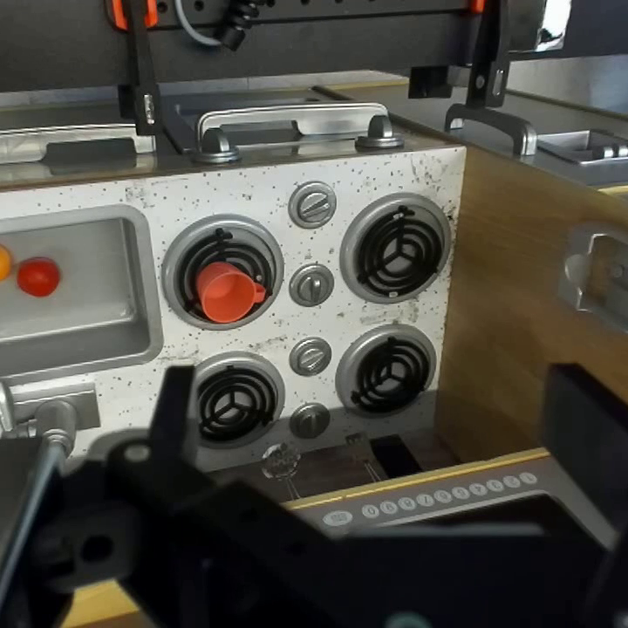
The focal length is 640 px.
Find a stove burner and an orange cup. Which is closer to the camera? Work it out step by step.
Stove burner: pixel (235, 391), depth ≈ 72.9 cm
Orange cup: pixel (228, 290), depth ≈ 63.8 cm
Compare the depths: 63.8 < 72.9
Closer to the camera: orange cup
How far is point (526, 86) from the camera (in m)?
1.220
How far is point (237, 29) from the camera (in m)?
0.416
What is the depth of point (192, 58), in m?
0.434
